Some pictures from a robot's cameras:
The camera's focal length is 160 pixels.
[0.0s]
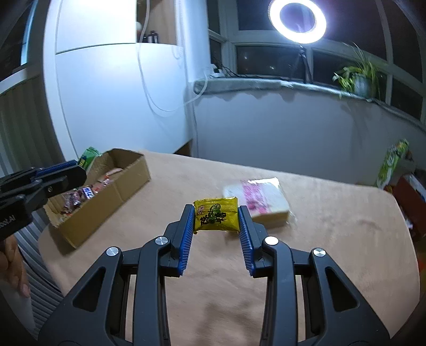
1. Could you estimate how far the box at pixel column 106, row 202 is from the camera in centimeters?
26.2
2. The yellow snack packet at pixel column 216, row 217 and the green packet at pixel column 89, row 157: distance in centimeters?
12.7
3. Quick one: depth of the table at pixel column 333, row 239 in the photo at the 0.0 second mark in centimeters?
19.7
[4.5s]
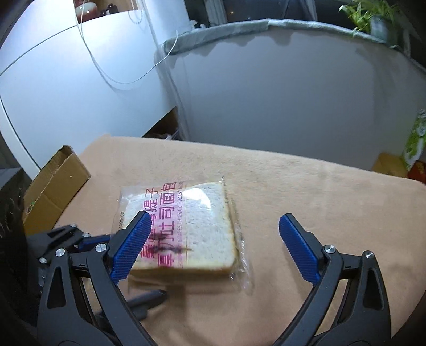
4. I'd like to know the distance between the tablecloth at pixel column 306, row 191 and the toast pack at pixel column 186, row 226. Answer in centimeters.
12.5
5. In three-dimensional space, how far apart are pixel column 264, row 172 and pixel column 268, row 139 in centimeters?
52.7
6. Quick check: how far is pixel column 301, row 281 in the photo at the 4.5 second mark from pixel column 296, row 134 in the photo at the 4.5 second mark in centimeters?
59.5
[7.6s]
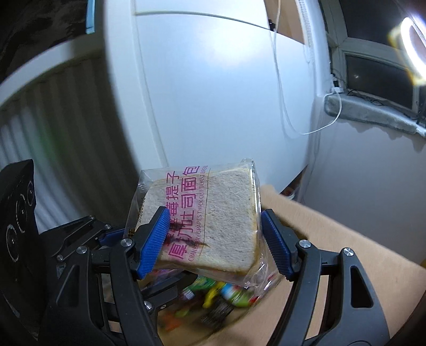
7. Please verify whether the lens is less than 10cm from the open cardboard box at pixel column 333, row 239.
no
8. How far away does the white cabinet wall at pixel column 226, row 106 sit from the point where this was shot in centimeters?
28.0
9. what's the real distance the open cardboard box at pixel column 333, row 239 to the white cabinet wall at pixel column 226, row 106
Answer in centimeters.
32.1
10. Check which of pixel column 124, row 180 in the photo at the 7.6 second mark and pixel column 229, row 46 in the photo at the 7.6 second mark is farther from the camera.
pixel column 124, row 180 in the photo at the 7.6 second mark
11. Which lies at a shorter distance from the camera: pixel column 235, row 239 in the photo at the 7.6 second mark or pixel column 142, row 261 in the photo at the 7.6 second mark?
pixel column 142, row 261 in the photo at the 7.6 second mark
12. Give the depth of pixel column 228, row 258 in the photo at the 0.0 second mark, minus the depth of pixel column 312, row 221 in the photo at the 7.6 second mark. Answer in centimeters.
-7.2
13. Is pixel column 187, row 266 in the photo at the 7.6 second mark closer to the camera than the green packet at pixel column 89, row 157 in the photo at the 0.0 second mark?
yes
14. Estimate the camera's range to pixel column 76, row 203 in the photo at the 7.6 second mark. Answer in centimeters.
26.9
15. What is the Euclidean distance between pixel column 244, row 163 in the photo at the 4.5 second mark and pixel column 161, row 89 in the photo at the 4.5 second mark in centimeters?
62.1
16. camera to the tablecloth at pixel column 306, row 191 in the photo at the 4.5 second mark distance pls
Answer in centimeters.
15.3
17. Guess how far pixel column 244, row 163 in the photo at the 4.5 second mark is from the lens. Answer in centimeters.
20.2
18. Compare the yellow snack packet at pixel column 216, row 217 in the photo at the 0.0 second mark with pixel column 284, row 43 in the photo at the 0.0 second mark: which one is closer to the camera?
yellow snack packet at pixel column 216, row 217 in the photo at the 0.0 second mark
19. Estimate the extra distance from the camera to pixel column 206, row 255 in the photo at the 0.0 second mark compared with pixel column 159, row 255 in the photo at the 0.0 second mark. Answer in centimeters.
14.0
